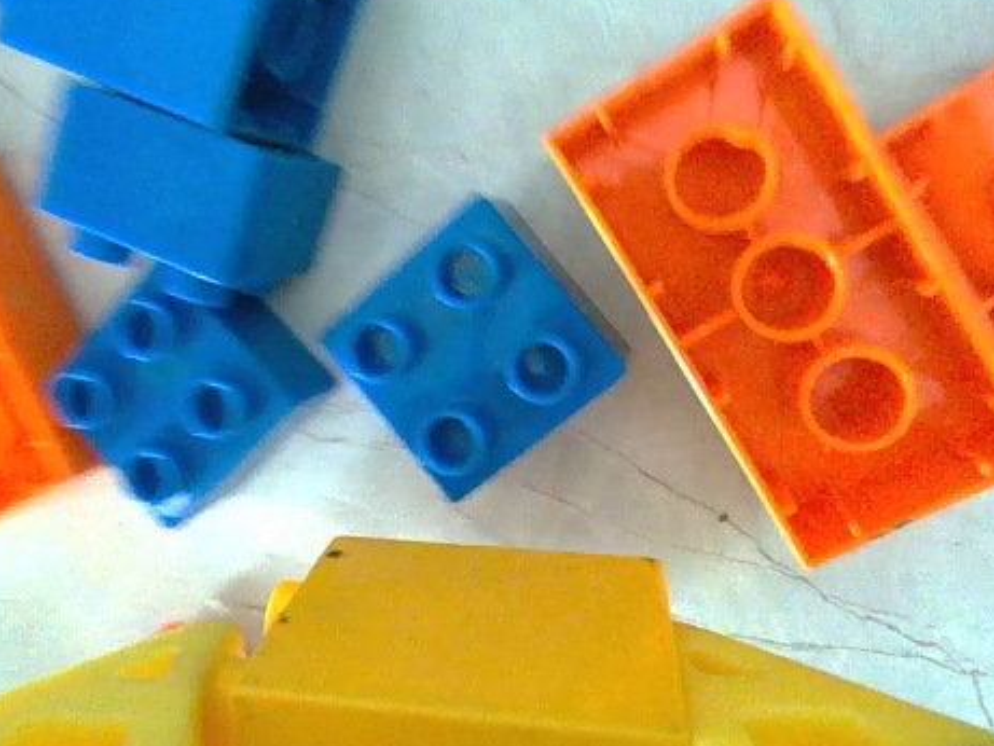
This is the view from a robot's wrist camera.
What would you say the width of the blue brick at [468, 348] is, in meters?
My estimate is 0.030m.
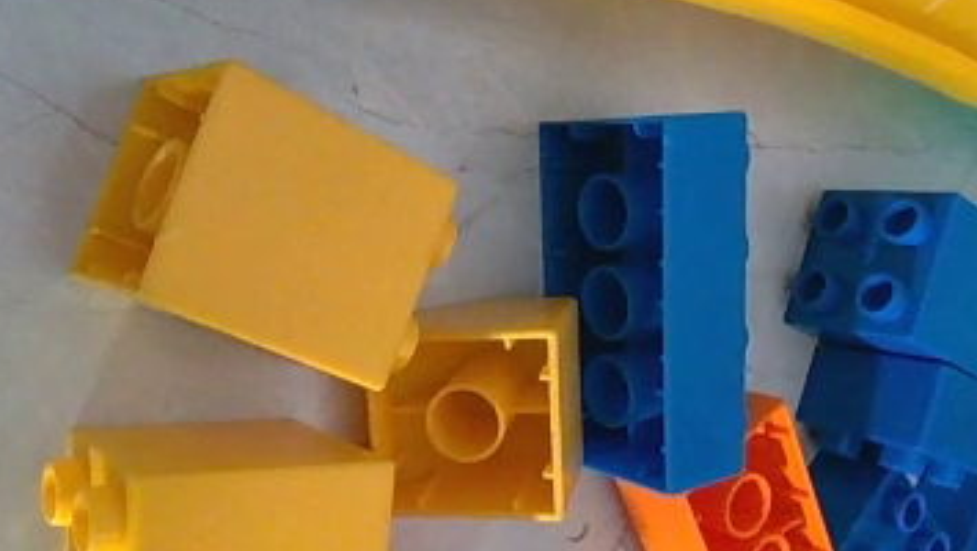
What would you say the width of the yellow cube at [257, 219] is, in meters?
My estimate is 0.031m.
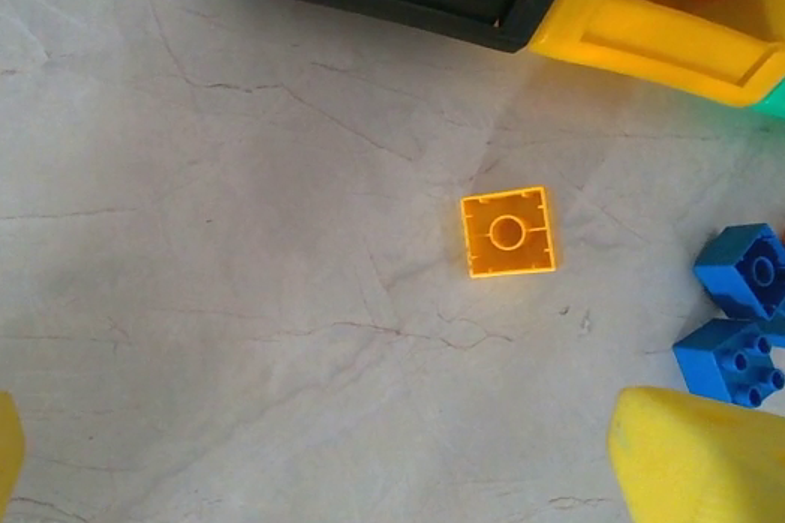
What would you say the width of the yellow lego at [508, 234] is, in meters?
My estimate is 0.031m.
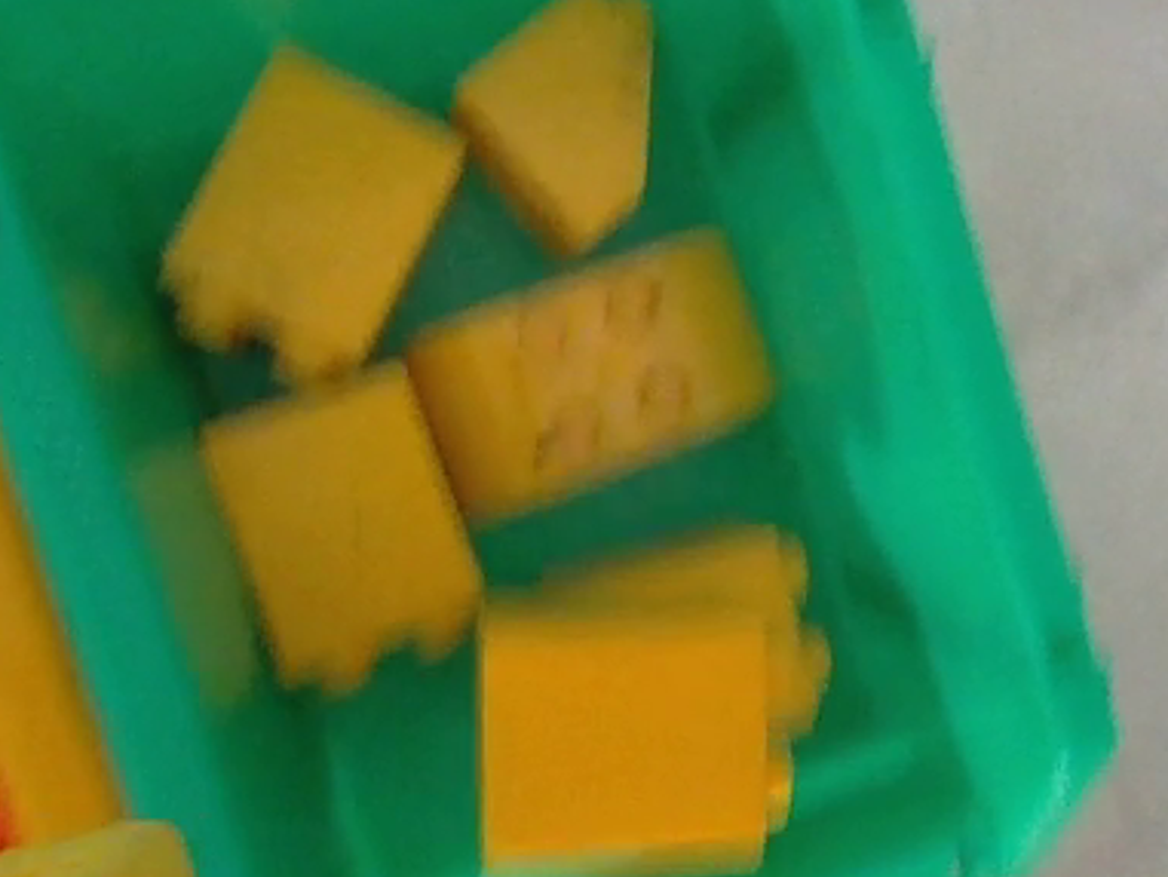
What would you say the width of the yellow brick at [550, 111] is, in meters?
My estimate is 0.035m.
